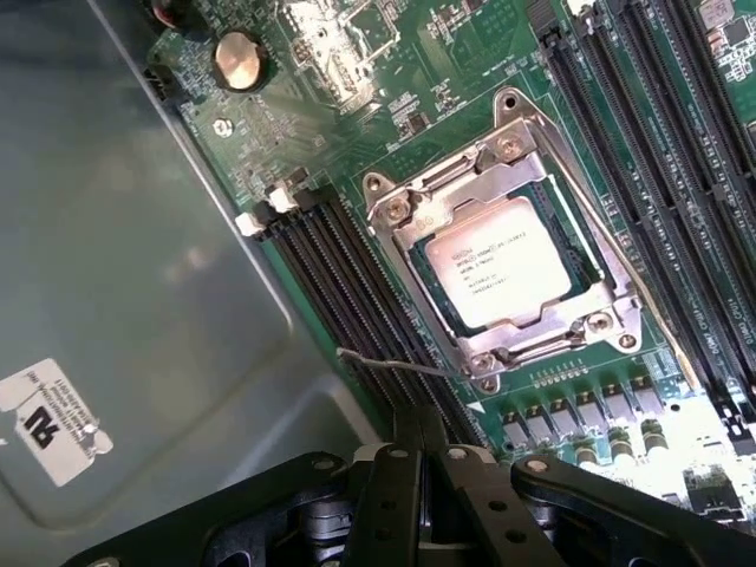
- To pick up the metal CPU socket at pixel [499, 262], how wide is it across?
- 0.042 meters.
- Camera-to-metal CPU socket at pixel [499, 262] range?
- 0.165 meters.
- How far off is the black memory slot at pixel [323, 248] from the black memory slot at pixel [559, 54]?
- 0.110 meters.
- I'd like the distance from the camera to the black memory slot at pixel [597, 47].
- 0.134 meters.
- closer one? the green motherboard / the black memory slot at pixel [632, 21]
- The black memory slot.
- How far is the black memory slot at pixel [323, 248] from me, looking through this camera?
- 0.196 meters.
